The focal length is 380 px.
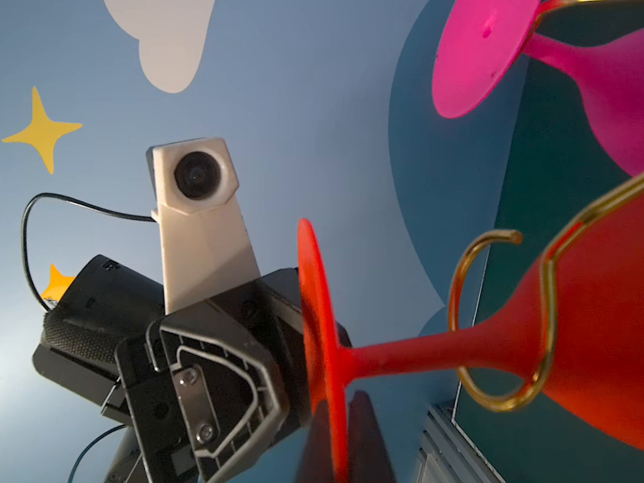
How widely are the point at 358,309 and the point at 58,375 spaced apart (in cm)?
47.4

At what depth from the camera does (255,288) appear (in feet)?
0.63

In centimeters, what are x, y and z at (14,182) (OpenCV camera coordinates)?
(-43.1, -8.0, 54.8)

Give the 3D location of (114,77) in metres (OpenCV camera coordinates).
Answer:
(-0.301, -0.226, 0.548)

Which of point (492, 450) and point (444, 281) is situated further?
point (444, 281)

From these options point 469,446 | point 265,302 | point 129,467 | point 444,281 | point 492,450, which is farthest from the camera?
point 444,281

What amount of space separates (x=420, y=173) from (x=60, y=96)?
56.1 centimetres

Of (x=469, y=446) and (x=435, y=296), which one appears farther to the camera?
(x=435, y=296)

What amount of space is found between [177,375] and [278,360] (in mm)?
44

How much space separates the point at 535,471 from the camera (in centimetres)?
47.0

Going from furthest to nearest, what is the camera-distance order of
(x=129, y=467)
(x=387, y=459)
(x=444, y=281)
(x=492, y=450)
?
1. (x=444, y=281)
2. (x=492, y=450)
3. (x=129, y=467)
4. (x=387, y=459)

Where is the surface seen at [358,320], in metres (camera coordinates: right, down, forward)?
(0.065, 0.121, 0.669)

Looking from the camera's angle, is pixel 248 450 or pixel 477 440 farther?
pixel 477 440

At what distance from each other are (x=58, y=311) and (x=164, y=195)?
12.4 cm

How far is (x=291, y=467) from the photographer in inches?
26.78

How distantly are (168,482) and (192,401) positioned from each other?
0.04 meters

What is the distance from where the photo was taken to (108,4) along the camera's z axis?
53.2cm

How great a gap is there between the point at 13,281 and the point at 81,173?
6.70 inches

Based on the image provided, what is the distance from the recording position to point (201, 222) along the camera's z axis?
0.611 ft

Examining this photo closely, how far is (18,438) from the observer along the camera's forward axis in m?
0.60

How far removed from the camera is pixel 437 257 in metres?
0.68

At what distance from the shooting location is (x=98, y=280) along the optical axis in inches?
10.03

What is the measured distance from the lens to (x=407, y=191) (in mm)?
651
